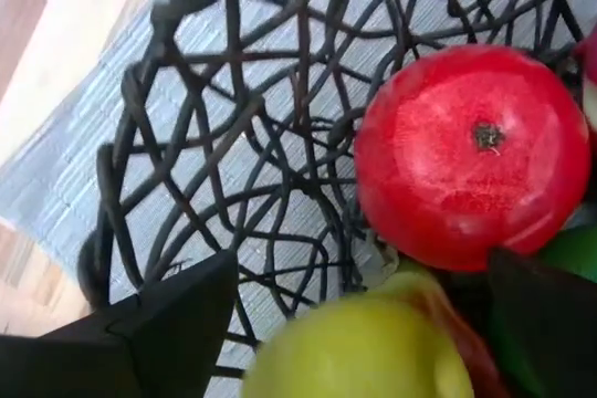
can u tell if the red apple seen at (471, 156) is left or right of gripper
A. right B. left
A
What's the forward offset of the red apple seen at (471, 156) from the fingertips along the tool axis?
0.5 cm
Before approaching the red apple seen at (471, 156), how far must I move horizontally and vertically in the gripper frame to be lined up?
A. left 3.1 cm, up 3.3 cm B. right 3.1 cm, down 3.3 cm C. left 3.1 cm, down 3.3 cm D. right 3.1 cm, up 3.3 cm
D
